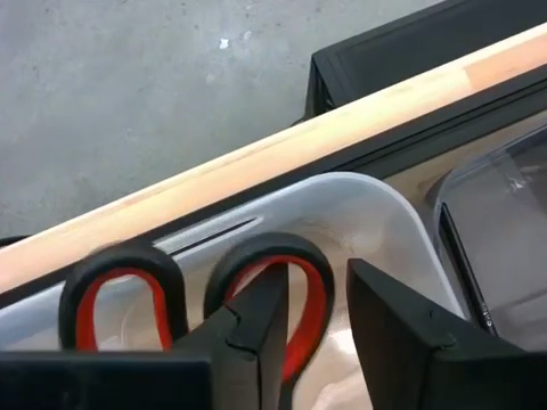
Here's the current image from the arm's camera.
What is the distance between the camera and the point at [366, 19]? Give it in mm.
1066 millimetres or so.

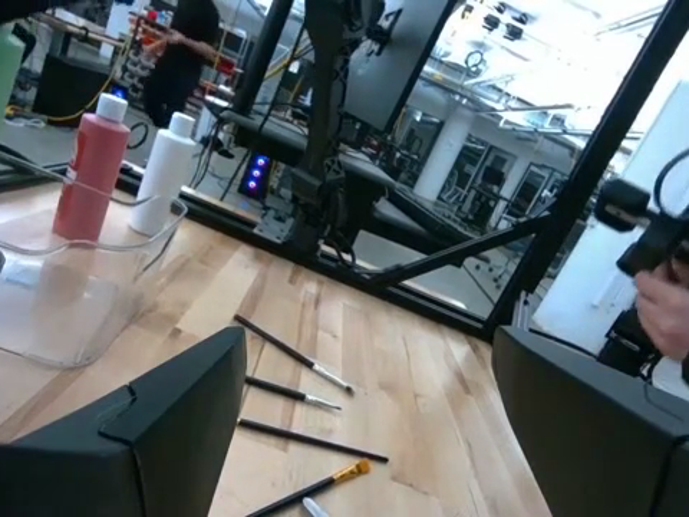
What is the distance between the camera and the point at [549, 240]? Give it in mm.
753 millimetres or so.

